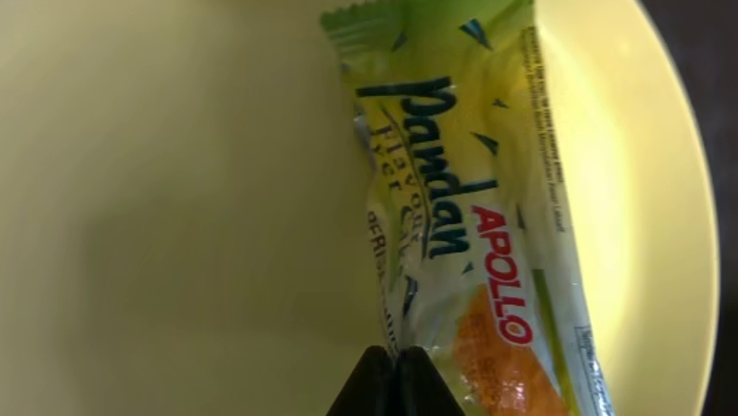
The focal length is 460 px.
<question>Please determine how far apart the yellow plate @ [148, 165] and pixel [654, 153] are. Roughly is fine. Say it as you would aloud.</question>
<answer>Twelve centimetres.</answer>
<question>Tell me the distance from the viewpoint to pixel [661, 349]. Roughly is fine. Say it as you would aloud.</question>
<answer>Eleven centimetres.</answer>
<question>distance camera the yellow plate @ [148, 165]
Roughly is fine. Say it as you would aloud.</question>
<answer>Ten centimetres.</answer>
<question>Give the 3D distance separating pixel [530, 354] and the green-and-orange snack wrapper @ [479, 250]. Roughly is fine. Say it as you would aloud.</question>
<answer>Two centimetres.</answer>
<question>Estimate the distance between the camera and the green-and-orange snack wrapper @ [479, 250]. Roughly is fine. Say it as you would aloud.</question>
<answer>Nine centimetres.</answer>
<question>Report the depth value at pixel [79, 59]. Roughly is fine. Say it as you would aloud.</question>
<answer>Nine centimetres.</answer>
